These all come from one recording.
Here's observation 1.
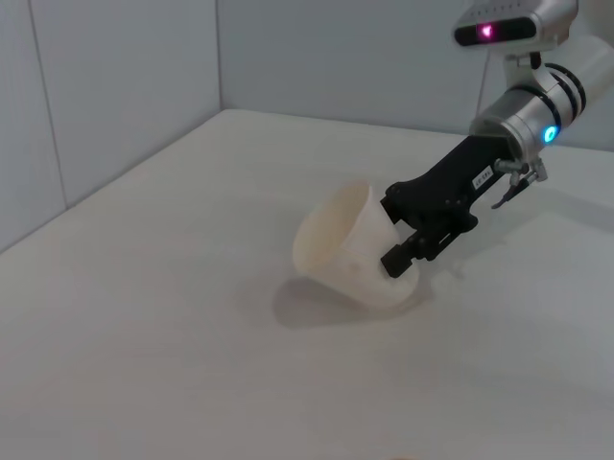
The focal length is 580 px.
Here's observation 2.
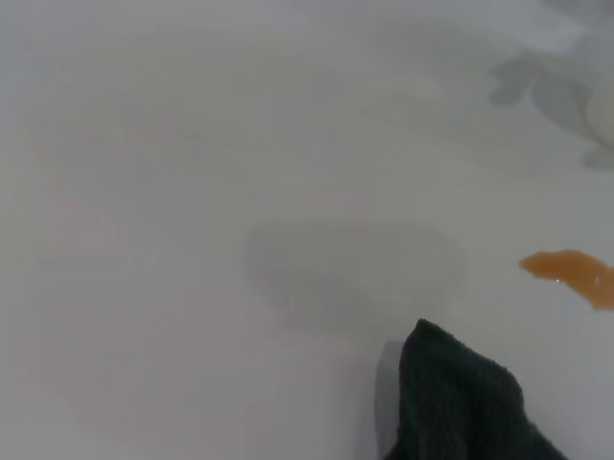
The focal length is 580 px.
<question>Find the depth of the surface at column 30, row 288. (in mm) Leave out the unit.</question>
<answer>240</answer>
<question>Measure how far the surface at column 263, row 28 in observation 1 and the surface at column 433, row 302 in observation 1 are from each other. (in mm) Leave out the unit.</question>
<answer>545</answer>
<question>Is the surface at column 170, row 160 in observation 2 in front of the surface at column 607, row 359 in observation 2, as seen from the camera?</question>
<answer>No</answer>
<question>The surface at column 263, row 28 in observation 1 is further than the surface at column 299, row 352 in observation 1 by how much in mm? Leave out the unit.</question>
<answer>437</answer>
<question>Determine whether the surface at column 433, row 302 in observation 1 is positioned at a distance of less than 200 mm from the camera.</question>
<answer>No</answer>
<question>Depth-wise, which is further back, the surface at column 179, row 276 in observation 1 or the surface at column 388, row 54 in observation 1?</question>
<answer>surface at column 388, row 54 in observation 1</answer>
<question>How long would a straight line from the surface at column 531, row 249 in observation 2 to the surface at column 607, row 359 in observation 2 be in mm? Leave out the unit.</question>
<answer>61</answer>
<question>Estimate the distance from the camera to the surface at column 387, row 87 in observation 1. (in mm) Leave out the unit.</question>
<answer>860</answer>
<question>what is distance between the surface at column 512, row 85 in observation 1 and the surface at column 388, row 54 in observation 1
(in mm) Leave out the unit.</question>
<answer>376</answer>
